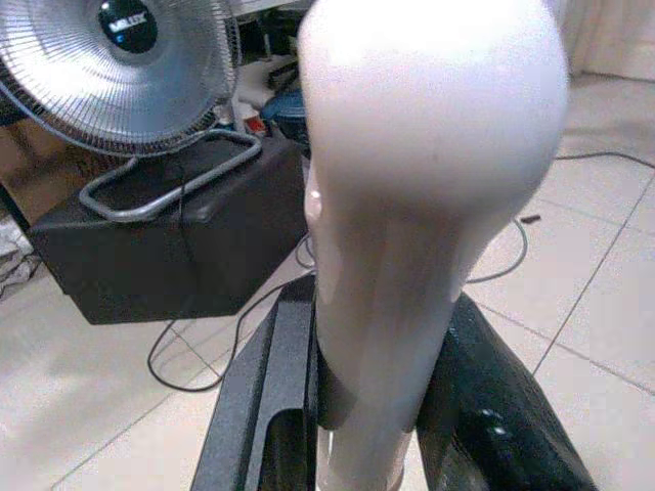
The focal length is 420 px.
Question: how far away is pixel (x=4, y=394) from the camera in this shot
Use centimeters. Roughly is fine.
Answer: 83 centimeters

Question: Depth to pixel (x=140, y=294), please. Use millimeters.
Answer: 906 millimeters

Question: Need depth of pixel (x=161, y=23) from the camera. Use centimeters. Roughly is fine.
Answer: 75 centimeters

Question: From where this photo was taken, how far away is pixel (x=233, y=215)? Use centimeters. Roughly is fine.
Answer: 87 centimeters

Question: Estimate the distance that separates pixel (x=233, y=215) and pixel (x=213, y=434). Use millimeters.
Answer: 840 millimeters

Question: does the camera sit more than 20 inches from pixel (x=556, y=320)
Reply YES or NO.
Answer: YES

